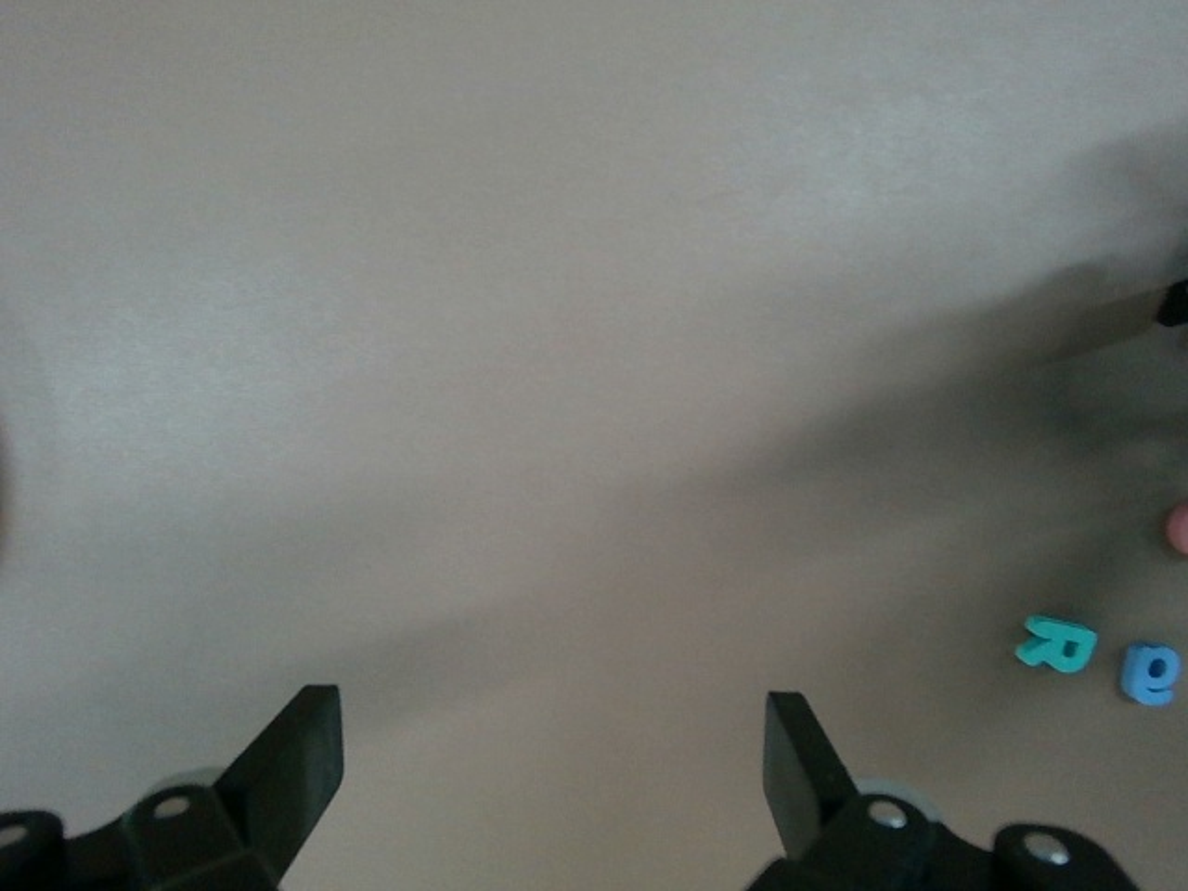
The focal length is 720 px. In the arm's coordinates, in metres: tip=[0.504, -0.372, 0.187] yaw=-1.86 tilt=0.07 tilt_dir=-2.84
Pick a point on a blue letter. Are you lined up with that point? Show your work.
Blue letter: at (1153, 663)
Going straight down, the gripper lands at: (563, 521)
Gap right in the image ≈ 0.315 m
Gap up in the image ≈ -0.089 m
Image right, in the arm's axes = (cos(yaw), sin(yaw)) = (cos(-1.86), sin(-1.86)) = (-0.285, -0.958)
Image up, in the arm's axes = (-sin(yaw), cos(yaw)) = (0.958, -0.285)
Move = gap right × image right + gap up × image up = 0.315 × (-0.285, -0.958) + (-0.089) × (0.958, -0.285) = (-0.175, -0.276) m
Target = tip + move = (0.504, -0.372) + (-0.175, -0.276) = (0.329, -0.648) m
Length of the move = √((-0.175)² + (-0.276)²) = 0.327 m
Lined up (within 0.02 m)? 0.327 ≥ 0.02, so no
